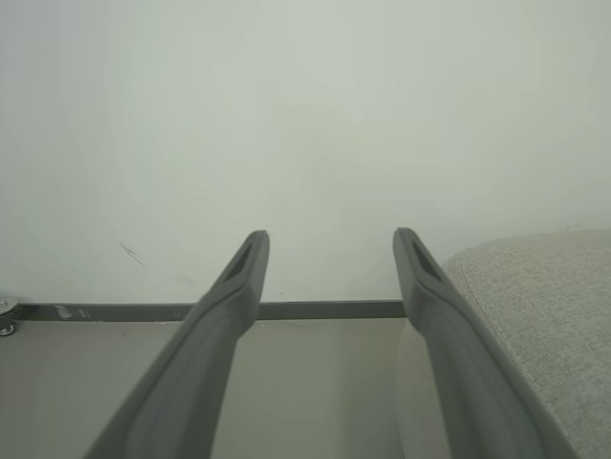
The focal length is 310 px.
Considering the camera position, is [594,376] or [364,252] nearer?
[594,376]

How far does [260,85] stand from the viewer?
0.480m

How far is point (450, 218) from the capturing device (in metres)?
0.556

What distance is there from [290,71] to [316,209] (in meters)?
0.215

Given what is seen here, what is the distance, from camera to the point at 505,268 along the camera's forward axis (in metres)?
0.268

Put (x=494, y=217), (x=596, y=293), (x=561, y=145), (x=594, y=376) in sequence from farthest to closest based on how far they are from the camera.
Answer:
(x=494, y=217) → (x=561, y=145) → (x=596, y=293) → (x=594, y=376)

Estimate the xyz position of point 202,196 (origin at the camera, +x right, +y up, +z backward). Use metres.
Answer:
(-0.178, 0.057, -0.569)

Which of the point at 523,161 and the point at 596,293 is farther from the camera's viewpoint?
the point at 523,161

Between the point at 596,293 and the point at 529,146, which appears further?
the point at 529,146

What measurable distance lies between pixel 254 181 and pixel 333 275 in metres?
0.239

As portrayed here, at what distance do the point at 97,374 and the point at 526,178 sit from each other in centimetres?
84.5

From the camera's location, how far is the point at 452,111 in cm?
47.5

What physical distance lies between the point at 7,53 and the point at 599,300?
2.526ft

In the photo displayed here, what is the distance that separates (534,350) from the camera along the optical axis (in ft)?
0.640

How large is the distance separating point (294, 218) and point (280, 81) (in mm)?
218

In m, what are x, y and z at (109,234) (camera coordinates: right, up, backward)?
(-0.372, -0.011, -0.618)

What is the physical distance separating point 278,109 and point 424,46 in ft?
0.716

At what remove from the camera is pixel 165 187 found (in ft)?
1.850

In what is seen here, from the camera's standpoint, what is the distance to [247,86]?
0.482 m

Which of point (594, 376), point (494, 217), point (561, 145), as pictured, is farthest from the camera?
point (494, 217)

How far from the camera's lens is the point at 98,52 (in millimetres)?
476

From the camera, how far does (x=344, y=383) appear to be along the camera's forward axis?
1.820 feet

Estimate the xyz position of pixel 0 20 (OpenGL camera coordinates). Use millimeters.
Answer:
(-437, 299, -465)
